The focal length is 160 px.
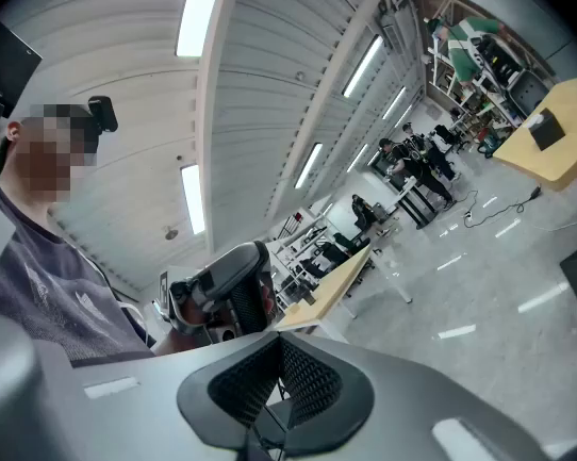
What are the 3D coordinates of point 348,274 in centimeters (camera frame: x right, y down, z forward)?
(49.3, 34.7, 123.7)

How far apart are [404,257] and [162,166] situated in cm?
377.7

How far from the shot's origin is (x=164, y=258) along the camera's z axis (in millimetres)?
2570

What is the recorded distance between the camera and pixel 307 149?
3.375 meters

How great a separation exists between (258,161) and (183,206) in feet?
4.765

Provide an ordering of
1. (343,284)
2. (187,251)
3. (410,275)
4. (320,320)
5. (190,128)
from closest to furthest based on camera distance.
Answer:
1. (320,320)
2. (343,284)
3. (190,128)
4. (410,275)
5. (187,251)

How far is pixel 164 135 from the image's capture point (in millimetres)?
1336

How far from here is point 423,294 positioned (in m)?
1.351

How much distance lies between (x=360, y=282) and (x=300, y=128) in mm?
3256

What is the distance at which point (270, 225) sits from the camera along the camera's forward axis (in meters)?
4.562

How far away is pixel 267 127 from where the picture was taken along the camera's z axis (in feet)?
7.568

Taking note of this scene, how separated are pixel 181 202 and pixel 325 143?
3.478m

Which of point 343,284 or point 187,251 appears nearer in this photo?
point 343,284

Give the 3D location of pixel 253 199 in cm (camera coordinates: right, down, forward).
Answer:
(-75.6, -68.9, 349.8)

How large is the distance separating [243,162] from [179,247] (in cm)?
199.8

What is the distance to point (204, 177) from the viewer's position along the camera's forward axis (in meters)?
1.926

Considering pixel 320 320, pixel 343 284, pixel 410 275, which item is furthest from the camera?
pixel 410 275

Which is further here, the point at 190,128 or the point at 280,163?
the point at 280,163

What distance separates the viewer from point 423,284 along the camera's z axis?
1474mm

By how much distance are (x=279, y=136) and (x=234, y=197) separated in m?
1.362

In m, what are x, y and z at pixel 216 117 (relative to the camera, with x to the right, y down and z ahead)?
(-0.820, -1.354, 1.631)

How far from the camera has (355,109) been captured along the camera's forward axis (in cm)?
345.4

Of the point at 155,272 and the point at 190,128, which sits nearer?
the point at 190,128
